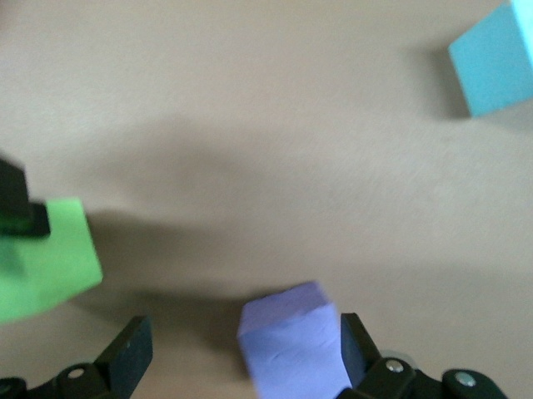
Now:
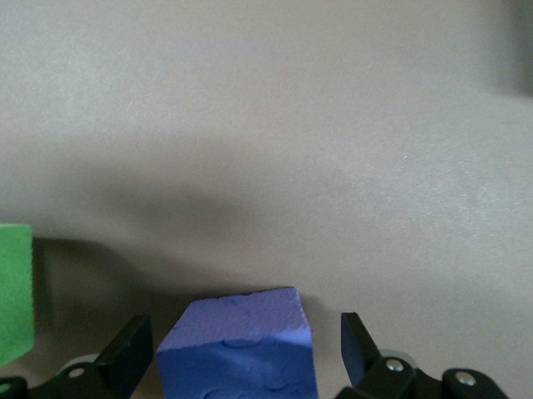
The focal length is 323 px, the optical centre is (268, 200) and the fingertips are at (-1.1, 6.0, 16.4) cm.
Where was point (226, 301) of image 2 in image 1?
[270, 299]
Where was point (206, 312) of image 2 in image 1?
[259, 307]
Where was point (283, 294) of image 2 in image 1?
[309, 286]
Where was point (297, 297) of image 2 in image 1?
[320, 286]
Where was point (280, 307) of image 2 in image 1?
[308, 296]
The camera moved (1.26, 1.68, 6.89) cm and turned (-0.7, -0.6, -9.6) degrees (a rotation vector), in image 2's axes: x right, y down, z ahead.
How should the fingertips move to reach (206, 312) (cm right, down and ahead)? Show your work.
In image 1: (259, 307)
Lens distortion: small
Corrected for the turn = (259, 307) rotated by (0.7, 0.6, 9.6) degrees = (245, 300)
Shift in x = 245 − 206 = 39 px
Pixels from centre = 245 − 268 = -23 px
Depth = (focal length × move right − pixels from centre × move ahead) / shift = (323 × 1.26 − (-23) × 6.89) / 39 = (406.98 − (-158.47)) / 39 = 565.45 / 39 = 14.5 cm
Right of the camera = (x − centre x) × depth / focal length = (206 − 268) × 14.5 / 323 = -2.8 cm
Down from the camera = (y − centre y) × depth / focal length = (312 − 200) × 14.5 / 323 = 5.0 cm
From the fingertips = (right, down, depth) − fingertips = (-2.8, 5.0, 14.5) − (-1.1, 6.0, 16.4) = (-1.7, -1.0, -1.9) cm
Would closing now pinch that exact spot? maybe
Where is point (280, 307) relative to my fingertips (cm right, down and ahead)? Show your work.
In image 1: (308, 296)
Lens distortion: small
Corrected for the turn = (308, 296) rotated by (0.7, 0.6, 9.6) degrees = (295, 297)
Shift in x = 295 − 280 = 15 px
Pixels from centre = 295 − 268 = 27 px
Depth = (focal length × move right − pixels from centre × move ahead) / shift = (323 × 1.26 − 27 × 6.89) / 15 = (406.98 − 186.03) / 15 = 220.95 / 15 = 14.7 cm
Right of the camera = (x − centre x) × depth / focal length = (280 − 268) × 14.7 / 323 = 0.5 cm
Down from the camera = (y − centre y) × depth / focal length = (307 − 200) × 14.7 / 323 = 4.9 cm
From the fingertips = (right, down, depth) − fingertips = (0.5, 4.9, 14.7) − (-1.1, 6.0, 16.4) = (1.6, -1.1, -1.7) cm
Would closing now pinch that exact spot? maybe
